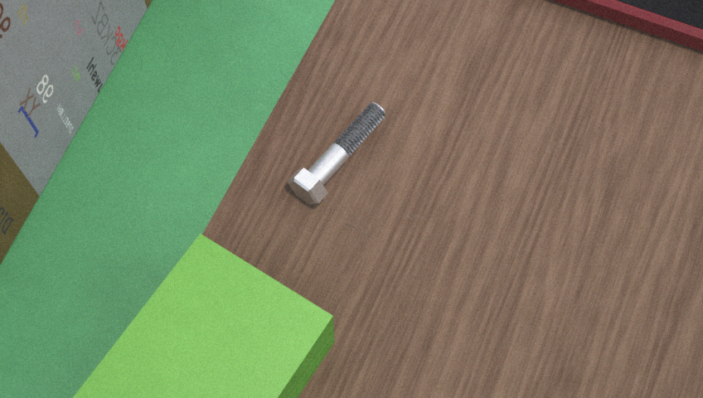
<question>Guess how far the bolt near <335, 156> is from the lens. Tell me briefly.</question>
<answer>From the viewpoint of this photo, the bolt near <335, 156> is 9.3in away.</answer>
<question>Depth order question: does the point at <440, 30> come after the point at <346, 395> going away from the camera?</question>
<answer>Yes</answer>
<question>What's the depth to the point at <217, 331>? Tell me briefly.</question>
<answer>The point at <217, 331> lies at roughly 8.0in from the camera.</answer>
<question>how far away is the point at <304, 240> from the camera in this shot
Tell me briefly.</question>
<answer>The distance between the lens and the point at <304, 240> is 9.2in.</answer>
<question>Compute the depth of the point at <199, 248> in camera coordinates. Tell me briefly.</question>
<answer>From where the picture was taken, the point at <199, 248> is about 8.3in away.</answer>
<question>Looking at this photo, what's the depth of the point at <134, 388>? Tell me briefly.</question>
<answer>From where the picture was taken, the point at <134, 388> is about 7.7in away.</answer>
<question>Estimate the true distance between the bolt near <335, 156> and the point at <134, 388>. Tell me briefly.</question>
<answer>The vector from the bolt near <335, 156> to the point at <134, 388> has a length of 3.1in.</answer>
